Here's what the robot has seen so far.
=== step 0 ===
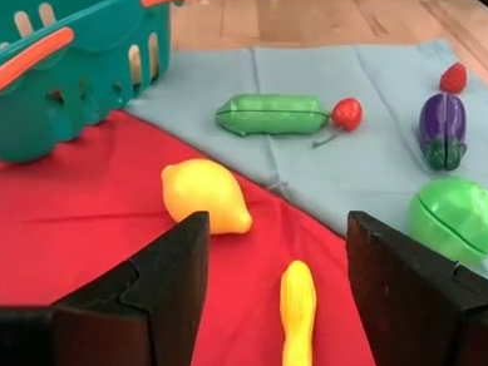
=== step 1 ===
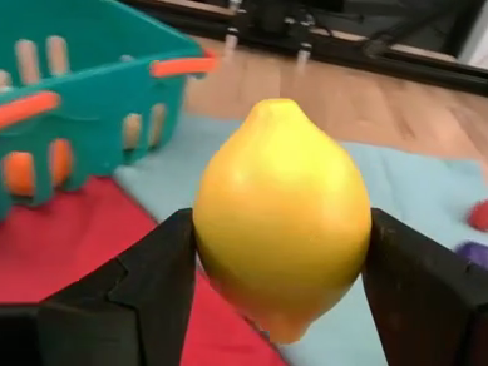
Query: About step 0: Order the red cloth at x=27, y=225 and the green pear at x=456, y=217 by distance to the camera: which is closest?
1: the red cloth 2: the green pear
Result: 2
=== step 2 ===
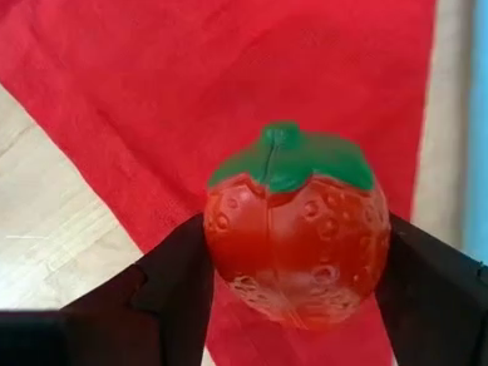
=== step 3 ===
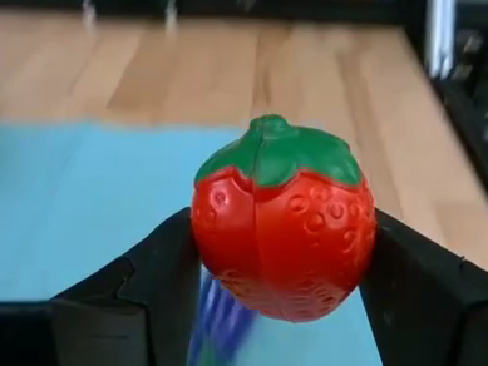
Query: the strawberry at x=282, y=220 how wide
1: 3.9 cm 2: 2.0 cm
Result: 1
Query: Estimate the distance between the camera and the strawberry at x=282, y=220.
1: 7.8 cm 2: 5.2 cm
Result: 1
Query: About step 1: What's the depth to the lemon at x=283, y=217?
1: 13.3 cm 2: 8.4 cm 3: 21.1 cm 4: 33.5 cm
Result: 2
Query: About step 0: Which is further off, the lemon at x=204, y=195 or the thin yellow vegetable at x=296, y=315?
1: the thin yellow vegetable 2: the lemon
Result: 2
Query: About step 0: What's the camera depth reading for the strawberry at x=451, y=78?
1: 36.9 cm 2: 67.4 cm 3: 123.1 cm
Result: 1
